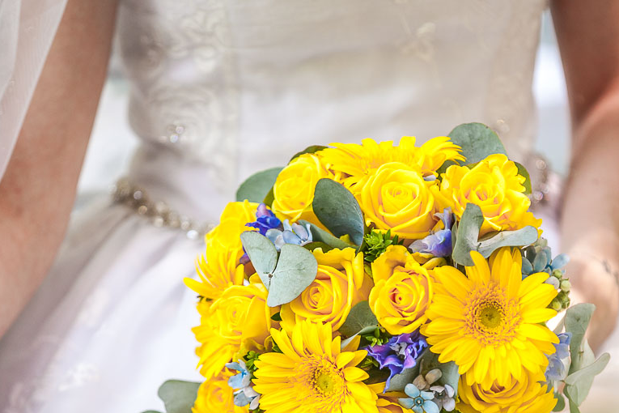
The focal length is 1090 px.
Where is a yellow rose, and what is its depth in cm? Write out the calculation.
Location: (489, 193)
Edge pixels: (443, 173), (540, 222)
Apparent size = √((540 − 443)² + (222 − 173)²) = 109 px
Actual size ≈ 6.9 cm
Depth = focal length × actual size / apparent size = 1090 × 6.9 / 109 = 69.0 cm
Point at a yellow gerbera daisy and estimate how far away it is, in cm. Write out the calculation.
Location: (387, 152)
Edge pixels: (325, 162), (460, 151)
Apparent size = √((460 − 325)² + (162 − 151)²) = 135 px
Actual size ≈ 9.0 cm
Depth = focal length × actual size / apparent size = 1090 × 9.0 / 135 = 72.7 cm
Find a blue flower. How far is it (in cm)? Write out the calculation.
Location: (398, 352)
Edge pixels: (375, 361), (426, 341)
Apparent size = √((426 − 375)² + (361 − 341)²) = 55 px
Actual size ≈ 3.3 cm
Depth = focal length × actual size / apparent size = 1090 × 3.3 / 55 = 65.4 cm
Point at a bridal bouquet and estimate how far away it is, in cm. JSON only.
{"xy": [383, 325], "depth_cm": 66.8}
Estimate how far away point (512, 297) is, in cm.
67.7
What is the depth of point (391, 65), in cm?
96.4
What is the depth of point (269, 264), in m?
0.68
